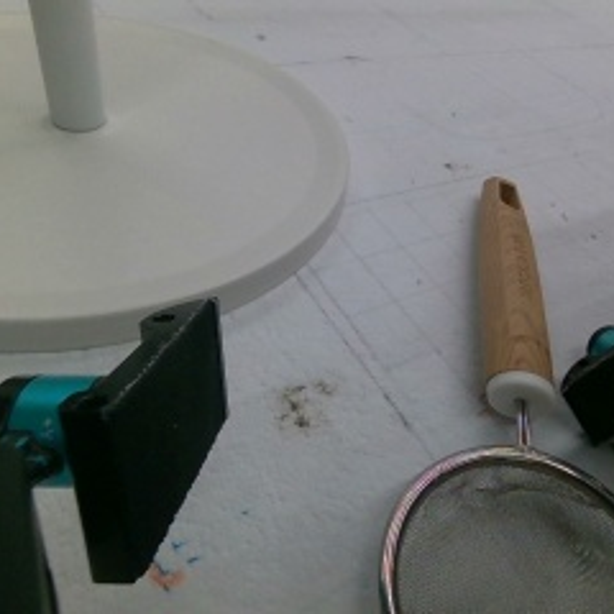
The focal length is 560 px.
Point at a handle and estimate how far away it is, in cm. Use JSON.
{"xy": [518, 372], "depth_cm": 15.6}
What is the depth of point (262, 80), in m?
0.268
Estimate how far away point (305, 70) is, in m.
0.314
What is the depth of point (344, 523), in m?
0.136
